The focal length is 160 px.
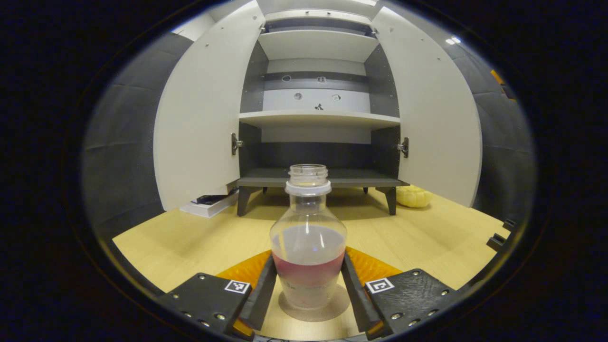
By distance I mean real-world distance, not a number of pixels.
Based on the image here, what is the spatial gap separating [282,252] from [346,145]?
0.583 metres

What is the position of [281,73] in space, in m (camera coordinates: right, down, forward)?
(-0.113, -0.564, 0.597)

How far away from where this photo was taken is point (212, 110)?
25.1 cm

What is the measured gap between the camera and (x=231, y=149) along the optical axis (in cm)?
35.5

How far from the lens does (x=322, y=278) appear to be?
9.7 centimetres

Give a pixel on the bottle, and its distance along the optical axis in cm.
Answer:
(308, 247), 9.5 cm

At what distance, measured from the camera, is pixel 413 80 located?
251mm

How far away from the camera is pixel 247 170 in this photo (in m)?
0.479

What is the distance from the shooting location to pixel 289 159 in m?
0.633

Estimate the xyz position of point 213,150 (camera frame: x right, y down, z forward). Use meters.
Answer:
(-0.195, -0.056, 0.279)

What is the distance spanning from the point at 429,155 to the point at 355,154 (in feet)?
1.211

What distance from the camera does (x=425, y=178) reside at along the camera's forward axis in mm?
274

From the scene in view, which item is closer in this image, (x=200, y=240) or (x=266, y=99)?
(x=200, y=240)

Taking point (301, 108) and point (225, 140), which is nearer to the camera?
point (225, 140)

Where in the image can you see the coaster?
(315, 314)

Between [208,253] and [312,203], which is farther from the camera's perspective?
[208,253]

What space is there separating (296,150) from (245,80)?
1.235ft

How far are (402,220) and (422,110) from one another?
377mm

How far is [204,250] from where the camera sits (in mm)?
255
